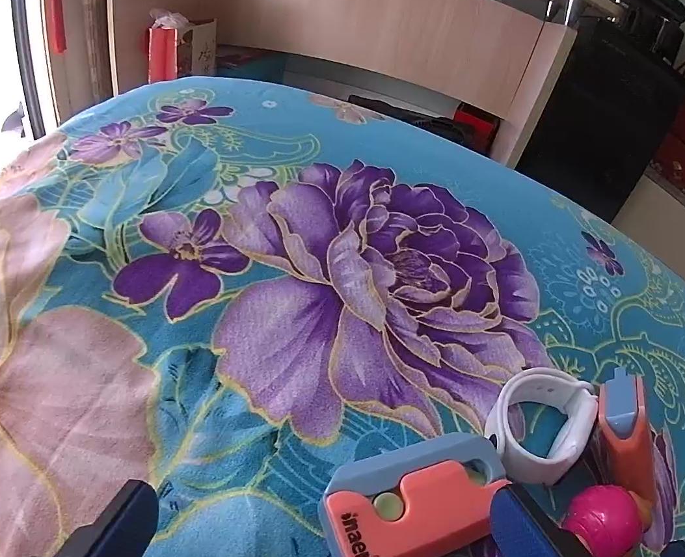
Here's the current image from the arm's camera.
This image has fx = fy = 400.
Q: Does pixel (345,23) appear closer to the camera than pixel (11,238) in this picture? Reply YES or NO.
A: NO
Q: Can you tell me which is farther away, the orange case at (412,513) or pixel (54,211)?
A: pixel (54,211)
Q: Between pixel (622,242) and pixel (144,303), which is nearer the lens?
A: pixel (144,303)
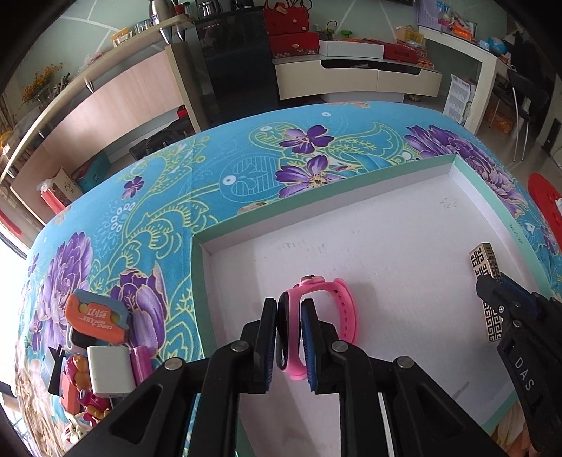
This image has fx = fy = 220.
Q: Between the shallow mint-rimmed box at (316,196) and the pink wristband at (345,309), which is nearer the lens?
A: the pink wristband
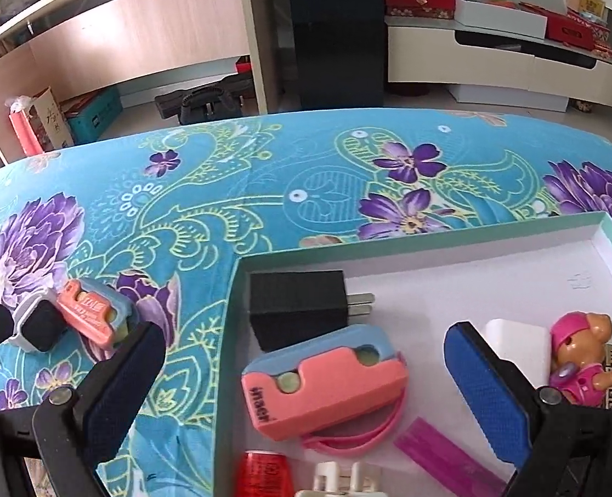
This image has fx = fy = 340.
Q: Between the white charger at (517,339) and the box at (238,345), which is nearer the lens?
A: the white charger
